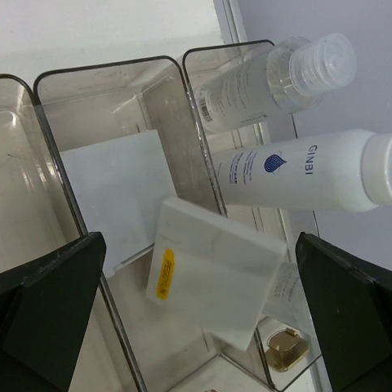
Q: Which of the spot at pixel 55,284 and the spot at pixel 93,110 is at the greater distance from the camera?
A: spot at pixel 93,110
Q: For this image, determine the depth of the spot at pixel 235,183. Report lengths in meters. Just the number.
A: 0.217
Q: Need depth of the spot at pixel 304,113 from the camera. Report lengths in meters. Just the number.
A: 0.305
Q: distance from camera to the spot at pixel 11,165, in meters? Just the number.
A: 0.185
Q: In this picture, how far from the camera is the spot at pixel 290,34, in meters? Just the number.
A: 0.288
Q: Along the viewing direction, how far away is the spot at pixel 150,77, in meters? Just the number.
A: 0.196
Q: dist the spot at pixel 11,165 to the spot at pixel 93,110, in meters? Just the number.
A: 0.061
